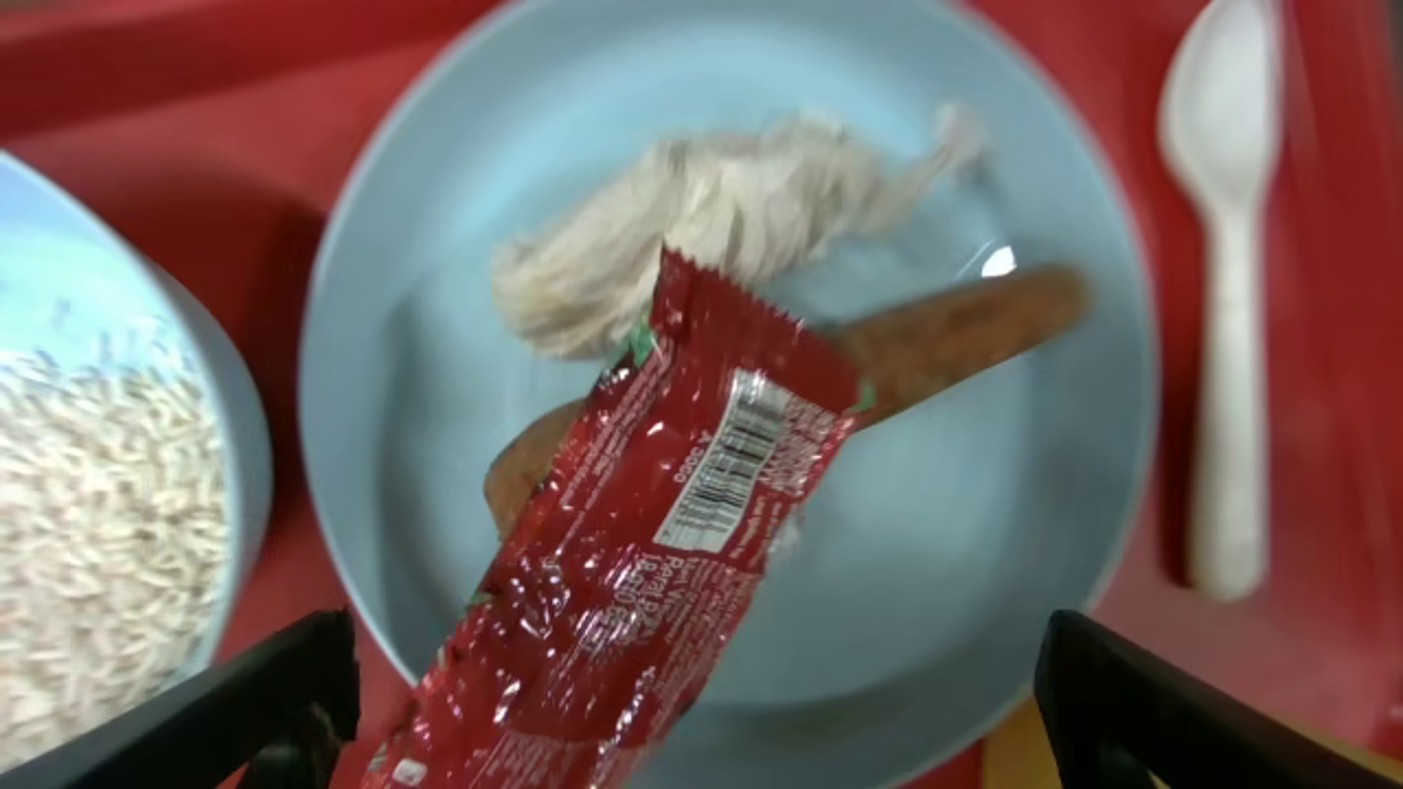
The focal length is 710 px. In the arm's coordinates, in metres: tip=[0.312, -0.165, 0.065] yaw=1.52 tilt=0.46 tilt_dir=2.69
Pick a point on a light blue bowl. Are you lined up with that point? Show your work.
Light blue bowl: at (84, 292)
Going straight down, the gripper lands at: (666, 587)
Gap right in the picture ≈ -0.106 m
Gap up in the picture ≈ 0.051 m
Picture right, in the arm's axes = (cos(yaw), sin(yaw)) = (cos(1.52), sin(1.52)) = (0.051, 0.999)
Picture up, in the arm's axes = (-sin(yaw), cos(yaw)) = (-0.999, 0.051)
Move = gap right * picture right + gap up * picture up = -0.106 * (0.051, 0.999) + 0.051 * (-0.999, 0.051) = (-0.056, -0.103) m
Target = tip + move = (0.312, -0.165) + (-0.056, -0.103) = (0.256, -0.268) m
Distance to move = sqrt((-0.056)^2 + (-0.103)^2) = 0.117 m
Lined up (within 0.02 m)? 0.117 >= 0.02, so no
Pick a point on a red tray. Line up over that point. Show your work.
Red tray: at (191, 108)
Going straight down, the gripper lands at: (666, 587)
Gap right in the picture ≈ -0.091 m
Gap up in the picture ≈ 0.090 m
Picture right, in the arm's axes = (cos(yaw), sin(yaw)) = (cos(1.52), sin(1.52)) = (0.051, 0.999)
Picture up, in the arm's axes = (-sin(yaw), cos(yaw)) = (-0.999, 0.051)
Move = gap right * picture right + gap up * picture up = -0.091 * (0.051, 0.999) + 0.090 * (-0.999, 0.051) = (-0.095, -0.086) m
Target = tip + move = (0.312, -0.165) + (-0.095, -0.086) = (0.217, -0.251) m
Distance to move = sqrt((-0.095)^2 + (-0.086)^2) = 0.128 m
Lined up already (within 0.02 m)? 0.128 >= 0.02, so no
